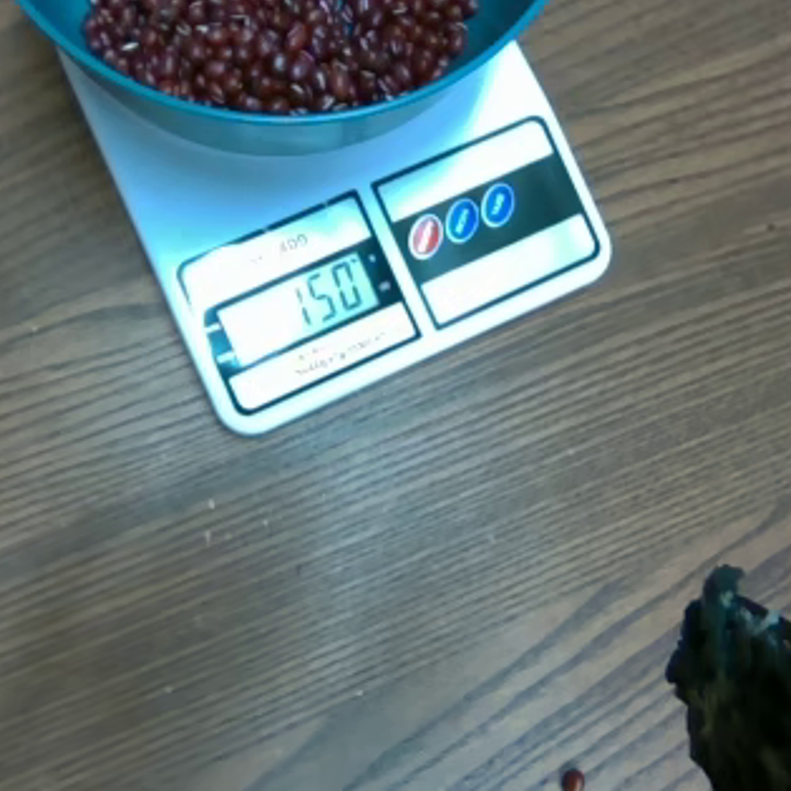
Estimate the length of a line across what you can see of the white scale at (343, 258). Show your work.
Physical size ≈ 15.2 cm
Opposite edges: (149, 256), (538, 83)
Apparent size = √((538 − 149)² + (256 − 83)²) = 426 px
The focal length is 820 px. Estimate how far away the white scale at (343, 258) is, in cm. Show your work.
Distance = focal length × physical size ÷ apparent size = 820 × 15.2 ÷ 426 = 29.3 cm
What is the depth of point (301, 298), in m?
0.279
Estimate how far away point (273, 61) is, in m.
0.259
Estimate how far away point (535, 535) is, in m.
0.287
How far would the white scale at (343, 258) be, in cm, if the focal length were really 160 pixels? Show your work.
Distance = focal length × physical size ÷ apparent size = 160 × 15.2 ÷ 426 = 5.7 cm
